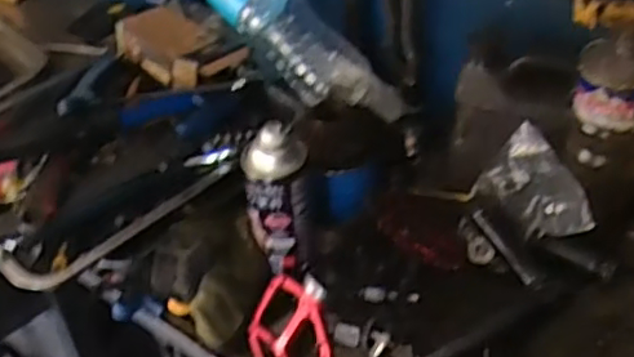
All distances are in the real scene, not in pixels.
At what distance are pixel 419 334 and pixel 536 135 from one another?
22.9 centimetres

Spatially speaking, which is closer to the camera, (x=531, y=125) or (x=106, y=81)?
(x=531, y=125)

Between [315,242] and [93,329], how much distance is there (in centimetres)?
52.8

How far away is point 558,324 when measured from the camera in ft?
2.322

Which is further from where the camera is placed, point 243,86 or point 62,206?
point 243,86

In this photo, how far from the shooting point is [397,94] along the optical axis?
2.983 feet

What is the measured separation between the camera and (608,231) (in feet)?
2.410

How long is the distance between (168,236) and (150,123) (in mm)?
163

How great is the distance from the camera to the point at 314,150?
789 mm

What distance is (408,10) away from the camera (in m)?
0.833

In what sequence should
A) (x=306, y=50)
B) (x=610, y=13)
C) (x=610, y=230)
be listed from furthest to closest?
(x=306, y=50)
(x=610, y=230)
(x=610, y=13)

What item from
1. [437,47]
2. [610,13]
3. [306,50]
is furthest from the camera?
[306,50]

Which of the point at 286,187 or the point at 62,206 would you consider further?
the point at 62,206

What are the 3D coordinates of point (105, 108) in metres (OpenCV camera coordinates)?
(-0.244, -0.080, 0.848)

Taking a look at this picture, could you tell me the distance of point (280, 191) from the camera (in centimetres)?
70.6

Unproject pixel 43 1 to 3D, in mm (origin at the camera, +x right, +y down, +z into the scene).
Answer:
(-499, -321, 1347)

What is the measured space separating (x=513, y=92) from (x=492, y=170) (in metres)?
0.089

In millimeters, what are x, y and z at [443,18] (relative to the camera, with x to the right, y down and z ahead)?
(142, -180, 843)

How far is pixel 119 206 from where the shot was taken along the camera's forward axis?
787mm

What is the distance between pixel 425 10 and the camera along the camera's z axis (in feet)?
2.805

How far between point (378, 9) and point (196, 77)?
23.0 centimetres

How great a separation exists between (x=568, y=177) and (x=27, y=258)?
1.807 feet

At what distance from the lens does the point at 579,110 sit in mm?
678
